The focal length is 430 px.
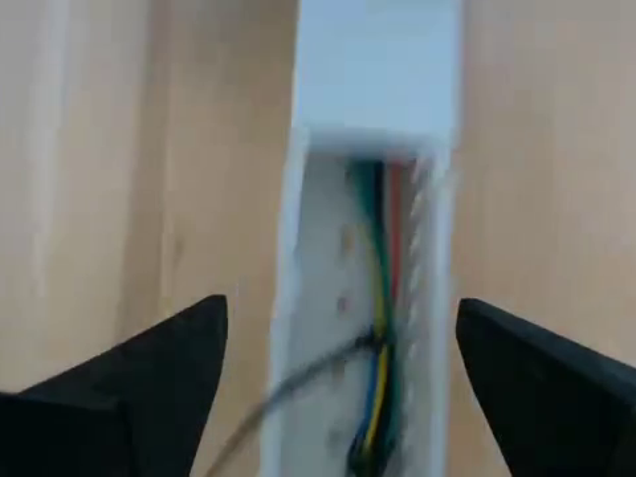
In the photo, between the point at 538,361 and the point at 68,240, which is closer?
the point at 538,361

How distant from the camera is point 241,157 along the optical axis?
0.606ft

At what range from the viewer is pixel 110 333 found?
170 mm

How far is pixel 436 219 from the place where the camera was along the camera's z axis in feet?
0.618

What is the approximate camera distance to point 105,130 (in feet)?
0.593

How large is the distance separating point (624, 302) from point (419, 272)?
0.094 m

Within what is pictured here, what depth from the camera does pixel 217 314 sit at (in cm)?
9.1

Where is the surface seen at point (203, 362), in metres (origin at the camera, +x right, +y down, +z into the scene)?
(-0.021, 0.023, 0.079)

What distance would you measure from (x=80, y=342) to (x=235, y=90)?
0.124m

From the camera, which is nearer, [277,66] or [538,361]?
[538,361]

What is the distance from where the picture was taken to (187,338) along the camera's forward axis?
77mm

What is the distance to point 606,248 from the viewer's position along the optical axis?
194mm

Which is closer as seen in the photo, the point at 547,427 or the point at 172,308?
the point at 547,427

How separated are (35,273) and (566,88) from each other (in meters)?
0.248

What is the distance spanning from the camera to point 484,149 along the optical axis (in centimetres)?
19.5

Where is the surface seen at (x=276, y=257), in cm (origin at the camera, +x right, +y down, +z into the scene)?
(-1.8, 0.8, 18.0)

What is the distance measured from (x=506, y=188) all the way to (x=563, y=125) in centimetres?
4.2

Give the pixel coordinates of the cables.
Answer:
(379, 330)
